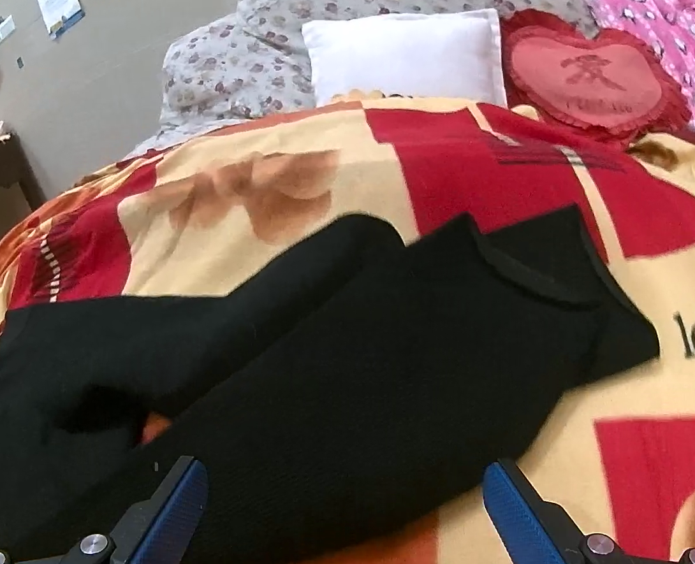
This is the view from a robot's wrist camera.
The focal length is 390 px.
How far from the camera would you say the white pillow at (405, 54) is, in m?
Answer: 0.670 m
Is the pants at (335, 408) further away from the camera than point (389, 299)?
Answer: No
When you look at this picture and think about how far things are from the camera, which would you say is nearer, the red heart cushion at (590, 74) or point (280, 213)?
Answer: Point (280, 213)
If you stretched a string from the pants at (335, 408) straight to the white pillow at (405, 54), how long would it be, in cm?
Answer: 72.8 cm
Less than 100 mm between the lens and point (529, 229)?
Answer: No
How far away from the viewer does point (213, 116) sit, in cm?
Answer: 87.3 cm
